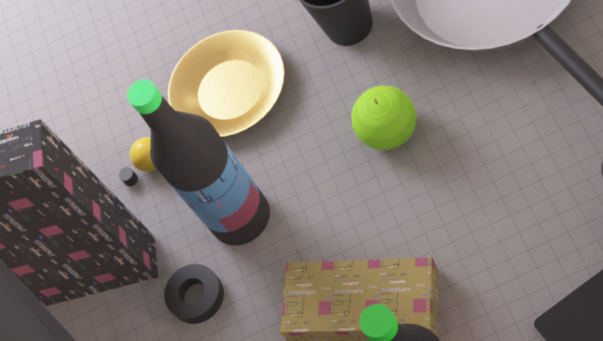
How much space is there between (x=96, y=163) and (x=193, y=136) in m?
0.33

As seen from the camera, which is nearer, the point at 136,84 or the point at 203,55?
the point at 136,84

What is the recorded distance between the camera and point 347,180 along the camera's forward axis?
4.921ft

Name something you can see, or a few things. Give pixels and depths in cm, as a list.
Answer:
- bottle (201, 168): 134.2 cm
- box (350, 289): 139.4 cm

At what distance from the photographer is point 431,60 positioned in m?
1.54

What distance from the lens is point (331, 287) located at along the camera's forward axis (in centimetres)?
140.2

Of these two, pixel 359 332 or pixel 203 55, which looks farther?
pixel 203 55

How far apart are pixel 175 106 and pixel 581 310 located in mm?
565

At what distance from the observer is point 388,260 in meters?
1.40

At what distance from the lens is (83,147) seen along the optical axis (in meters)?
1.63

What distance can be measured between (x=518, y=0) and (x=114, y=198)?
53.8 centimetres

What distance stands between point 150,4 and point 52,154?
46.4 cm

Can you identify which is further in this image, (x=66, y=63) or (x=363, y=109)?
(x=66, y=63)

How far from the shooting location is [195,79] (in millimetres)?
1618

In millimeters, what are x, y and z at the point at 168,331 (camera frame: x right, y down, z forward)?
(-154, 187, 1479)

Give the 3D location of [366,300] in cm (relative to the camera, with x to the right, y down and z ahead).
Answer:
(7.1, 14.1, 138.4)

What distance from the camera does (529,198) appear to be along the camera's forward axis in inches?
56.03

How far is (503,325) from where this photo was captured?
4.485ft
